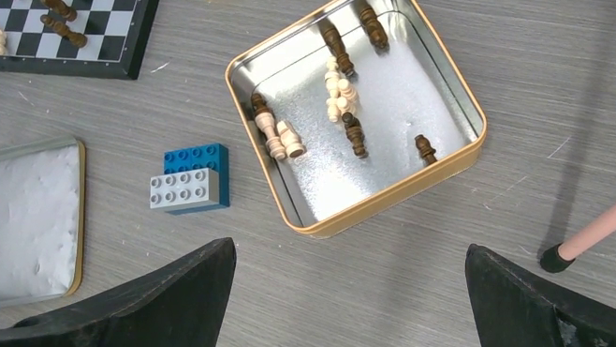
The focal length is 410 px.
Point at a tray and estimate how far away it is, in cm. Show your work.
Location: (21, 183)
Opposite edges: (20, 146), (20, 304)
Apparent size = 304 - 146 = 158 px
Actual size ≈ 19.0 cm
Distance = focal length × actual size / apparent size = 410 × 19.0 / 158 = 49.3 cm
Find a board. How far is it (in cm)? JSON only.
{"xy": [114, 3], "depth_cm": 48.1}
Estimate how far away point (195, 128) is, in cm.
44.1
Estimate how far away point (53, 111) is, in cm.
49.2
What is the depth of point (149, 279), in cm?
10.5
